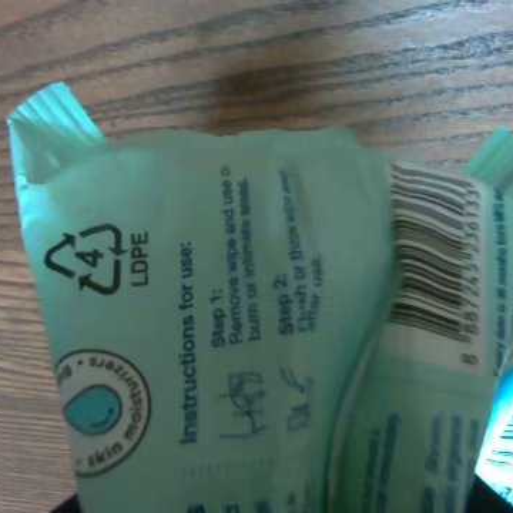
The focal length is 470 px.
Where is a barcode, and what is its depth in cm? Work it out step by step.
Location: (435, 198)
Opposite edges: (397, 253), (478, 254)
Apparent span = √((478 - 397)² + (254 - 253)²) = 81 px
True span ≈ 1.2 cm
Depth = focal length × true span / apparent span = 470 × 1.2 / 81 = 7.0 cm
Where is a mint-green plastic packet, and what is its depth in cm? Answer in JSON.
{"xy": [469, 220], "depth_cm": 7.1}
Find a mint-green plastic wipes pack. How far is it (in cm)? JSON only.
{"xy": [267, 268], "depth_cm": 6.3}
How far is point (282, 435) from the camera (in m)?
0.059
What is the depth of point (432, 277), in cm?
6.8
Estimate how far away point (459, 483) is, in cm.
6.1
